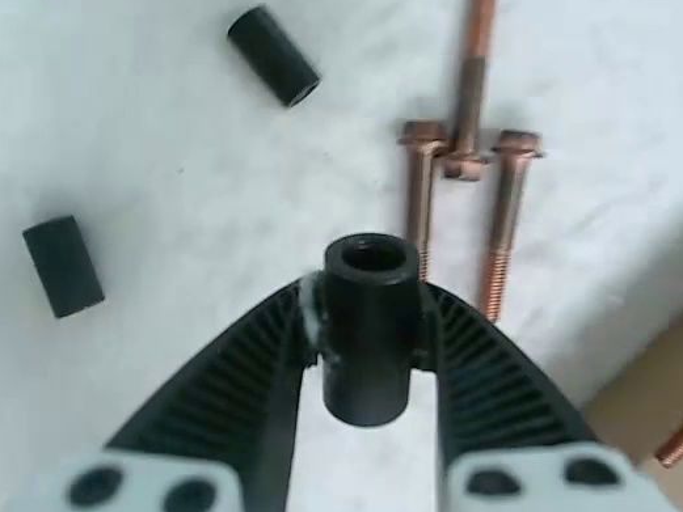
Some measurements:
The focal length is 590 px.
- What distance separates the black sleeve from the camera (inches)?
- 4.5 in
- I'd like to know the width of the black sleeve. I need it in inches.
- 0.9 in
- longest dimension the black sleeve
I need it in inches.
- 1.6 in
